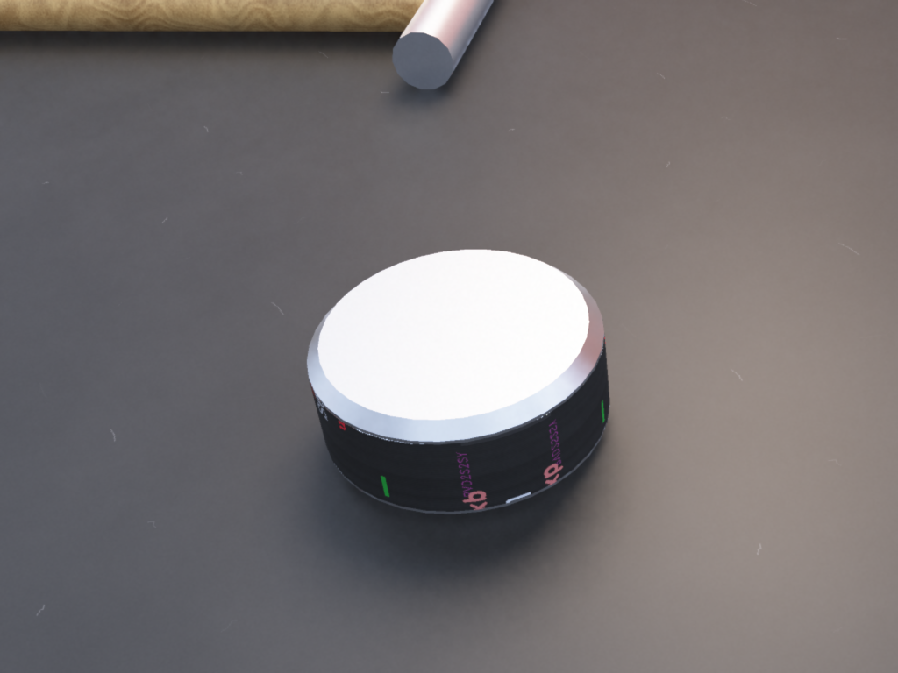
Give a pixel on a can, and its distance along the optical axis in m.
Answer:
(460,381), 0.358 m

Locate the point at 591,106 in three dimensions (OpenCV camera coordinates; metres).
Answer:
(0.057, -0.093, 0.536)

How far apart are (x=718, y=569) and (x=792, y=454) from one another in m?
0.047

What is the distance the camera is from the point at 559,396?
0.352 metres

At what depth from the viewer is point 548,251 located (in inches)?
18.15

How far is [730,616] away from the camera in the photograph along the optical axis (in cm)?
32.8

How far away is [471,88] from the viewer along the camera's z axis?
562 millimetres

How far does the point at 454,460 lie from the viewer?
1.148 ft

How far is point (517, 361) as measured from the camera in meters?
0.361

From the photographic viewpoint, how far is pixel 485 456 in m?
0.350

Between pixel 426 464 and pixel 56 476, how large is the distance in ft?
0.407

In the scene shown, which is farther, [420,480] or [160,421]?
[160,421]

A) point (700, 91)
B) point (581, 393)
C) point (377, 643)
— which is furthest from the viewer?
point (700, 91)

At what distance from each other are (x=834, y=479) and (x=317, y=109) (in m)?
0.294

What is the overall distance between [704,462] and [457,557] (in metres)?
0.075

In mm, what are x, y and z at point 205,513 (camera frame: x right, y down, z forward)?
(-70, 51, 382)

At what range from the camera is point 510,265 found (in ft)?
1.301

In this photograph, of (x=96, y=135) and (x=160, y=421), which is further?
(x=96, y=135)
